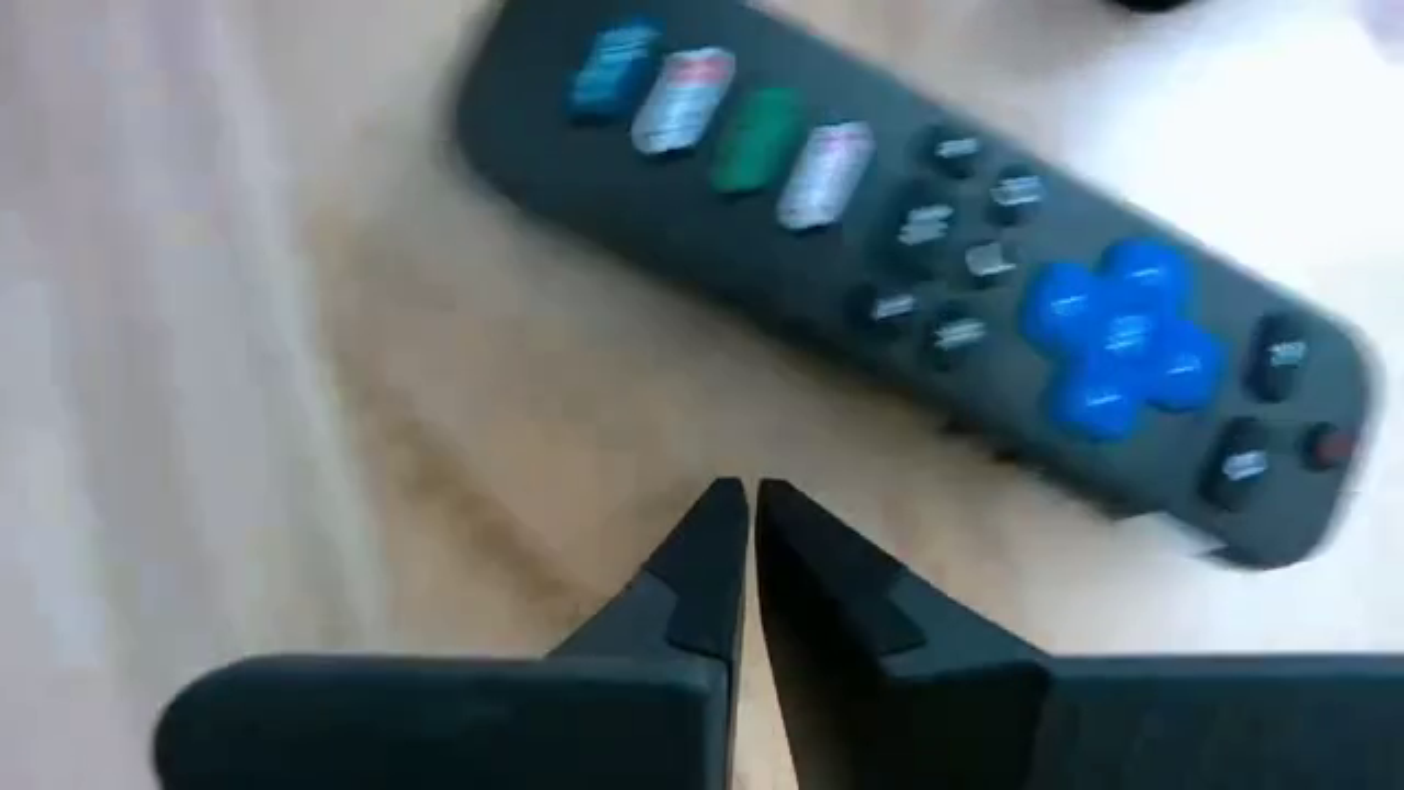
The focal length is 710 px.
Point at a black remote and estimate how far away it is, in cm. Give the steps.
Position in the image: (922, 286)
Opposite edges: (865, 367), (989, 127)
Span in pixels = √((989 - 865)² + (367 - 127)²) = 270 px
Physical span ≈ 4.1 cm
Distance = focal length × physical span / span in pixels = 710 × 4.1 / 270 = 10.8 cm
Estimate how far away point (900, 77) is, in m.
0.12
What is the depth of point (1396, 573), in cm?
12.6
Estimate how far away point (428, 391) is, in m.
0.11
